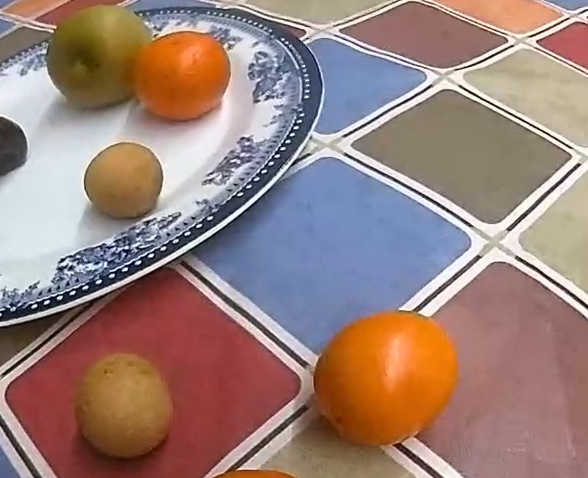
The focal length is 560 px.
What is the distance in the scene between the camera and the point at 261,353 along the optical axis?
150mm

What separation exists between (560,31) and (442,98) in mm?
127

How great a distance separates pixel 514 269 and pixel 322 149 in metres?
0.08

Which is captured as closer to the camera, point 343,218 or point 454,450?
point 454,450

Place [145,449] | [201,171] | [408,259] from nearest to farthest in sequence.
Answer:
1. [145,449]
2. [408,259]
3. [201,171]

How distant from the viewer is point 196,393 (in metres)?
0.14

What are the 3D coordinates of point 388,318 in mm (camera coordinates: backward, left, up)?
(-125, -22, -18)

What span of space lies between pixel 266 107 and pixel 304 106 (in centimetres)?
1.8

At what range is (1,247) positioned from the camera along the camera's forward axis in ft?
0.61

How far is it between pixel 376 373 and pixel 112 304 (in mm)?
91

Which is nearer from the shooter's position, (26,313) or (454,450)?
(454,450)

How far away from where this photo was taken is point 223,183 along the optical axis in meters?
0.18

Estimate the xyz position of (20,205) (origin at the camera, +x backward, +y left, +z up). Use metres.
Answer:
(-0.204, 0.107, 0.018)

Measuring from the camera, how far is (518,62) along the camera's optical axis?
25.8 cm

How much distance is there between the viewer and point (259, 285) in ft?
0.55

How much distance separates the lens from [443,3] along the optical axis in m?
0.31

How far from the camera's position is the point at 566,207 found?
18.5cm

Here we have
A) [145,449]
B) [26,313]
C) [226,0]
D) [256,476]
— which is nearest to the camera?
[256,476]

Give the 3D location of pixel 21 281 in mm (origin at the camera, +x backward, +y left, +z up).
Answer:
(-164, 87, -10)

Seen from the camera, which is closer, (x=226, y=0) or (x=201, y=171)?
(x=201, y=171)

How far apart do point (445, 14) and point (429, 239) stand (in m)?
0.19

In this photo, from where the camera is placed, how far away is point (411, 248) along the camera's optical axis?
6.84 inches

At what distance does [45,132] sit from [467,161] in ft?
0.59
